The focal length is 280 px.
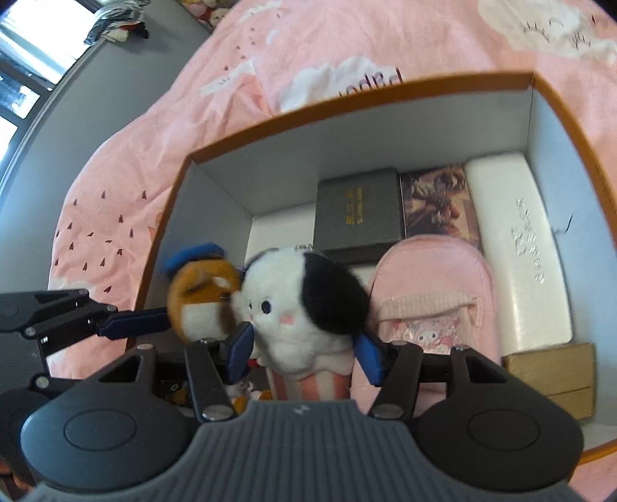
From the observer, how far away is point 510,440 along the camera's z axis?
0.129 ft

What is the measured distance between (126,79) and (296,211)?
150.8 cm

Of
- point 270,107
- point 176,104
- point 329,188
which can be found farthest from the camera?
point 176,104

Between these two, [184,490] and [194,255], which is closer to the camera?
[184,490]

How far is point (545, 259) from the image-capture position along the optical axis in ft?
0.476

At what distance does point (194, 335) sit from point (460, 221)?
0.203 m

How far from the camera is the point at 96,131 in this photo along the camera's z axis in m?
1.017

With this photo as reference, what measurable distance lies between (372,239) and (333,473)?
18.4cm

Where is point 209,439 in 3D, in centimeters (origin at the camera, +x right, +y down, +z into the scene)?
(-1.8, 3.5, 4.6)

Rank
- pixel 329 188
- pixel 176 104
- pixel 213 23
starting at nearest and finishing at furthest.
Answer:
pixel 329 188 → pixel 176 104 → pixel 213 23

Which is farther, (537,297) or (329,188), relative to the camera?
(329,188)

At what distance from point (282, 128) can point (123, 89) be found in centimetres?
149.5

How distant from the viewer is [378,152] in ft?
0.708

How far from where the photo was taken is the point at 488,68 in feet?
0.593

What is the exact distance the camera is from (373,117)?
184mm

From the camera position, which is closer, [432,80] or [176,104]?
[432,80]

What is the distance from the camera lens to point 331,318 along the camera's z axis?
0.128 metres

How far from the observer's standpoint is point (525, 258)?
15.4cm

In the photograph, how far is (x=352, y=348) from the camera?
131 millimetres

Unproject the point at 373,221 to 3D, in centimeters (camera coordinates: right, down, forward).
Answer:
(5.3, -2.9, 21.5)

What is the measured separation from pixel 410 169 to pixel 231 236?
0.602ft

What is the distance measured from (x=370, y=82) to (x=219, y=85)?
1.133ft

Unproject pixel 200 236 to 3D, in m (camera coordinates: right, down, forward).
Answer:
(-0.093, -0.021, 0.250)
